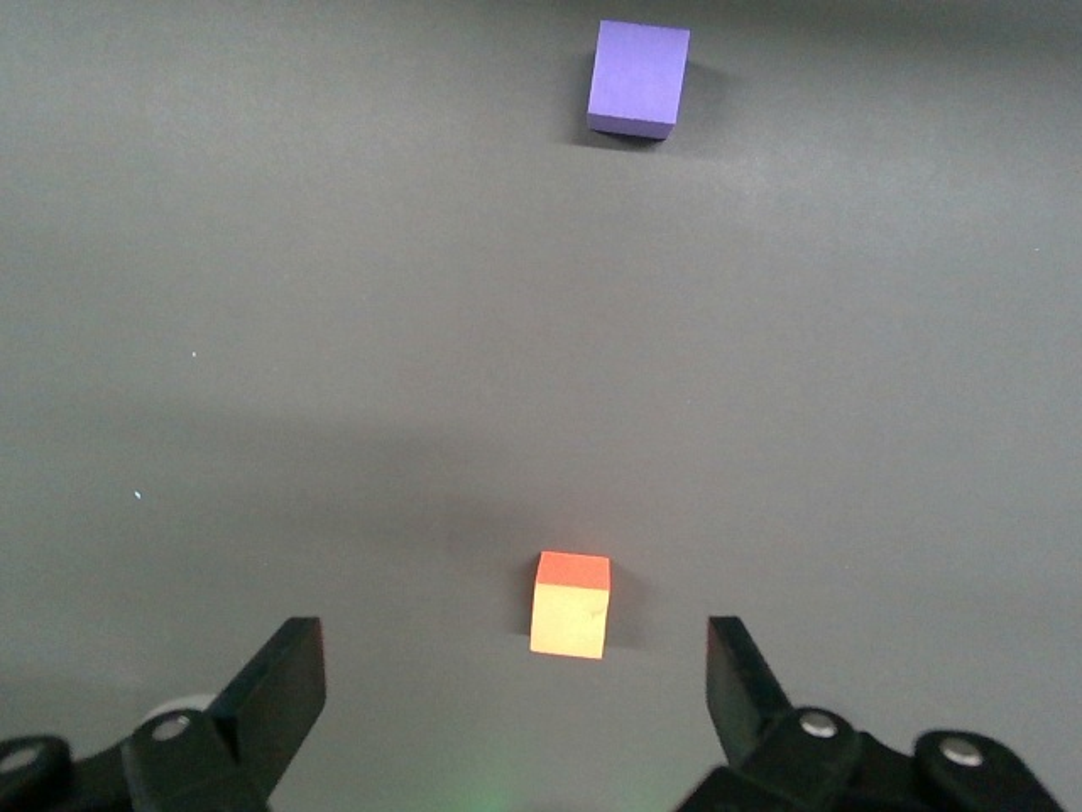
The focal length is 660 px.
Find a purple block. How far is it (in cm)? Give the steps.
Pixel: (639, 60)
Edges: (594, 73), (681, 85)
Size in the image = sqrt((681 - 594)^2 + (85 - 73)^2) = 88 px
Physical size ≈ 6.0 cm
Depth = focal length * physical size / size in the image = 660 * 6.0 / 88 = 45.0 cm
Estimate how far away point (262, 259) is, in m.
0.545
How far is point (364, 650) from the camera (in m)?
0.615
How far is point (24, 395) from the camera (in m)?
0.588
